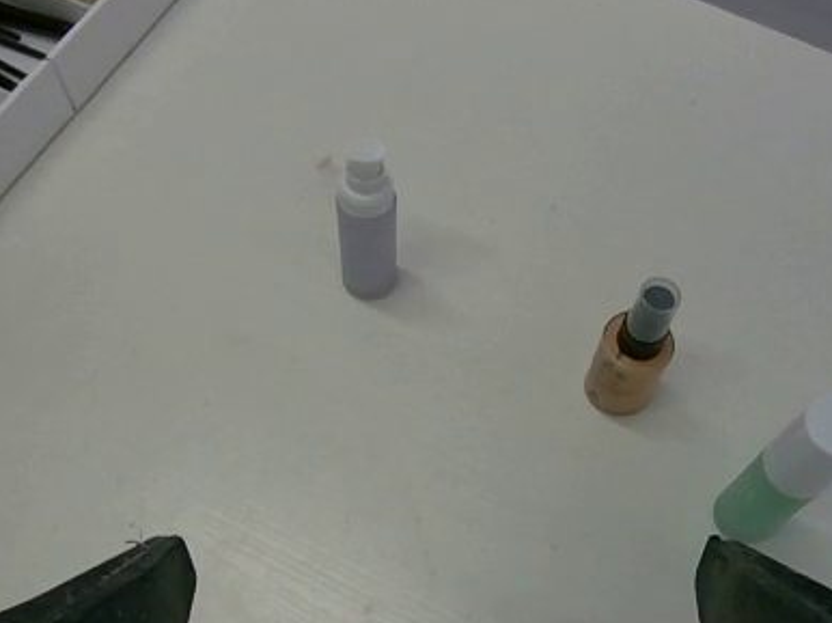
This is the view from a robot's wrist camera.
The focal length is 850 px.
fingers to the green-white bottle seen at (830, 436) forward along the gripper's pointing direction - 13.7 centimeters
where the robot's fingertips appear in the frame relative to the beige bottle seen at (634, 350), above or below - Below
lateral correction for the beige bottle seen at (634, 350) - Right: 9.3 centimeters
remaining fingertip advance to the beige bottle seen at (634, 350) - 21.8 centimeters
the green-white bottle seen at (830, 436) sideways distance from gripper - Right: 15.3 centimeters
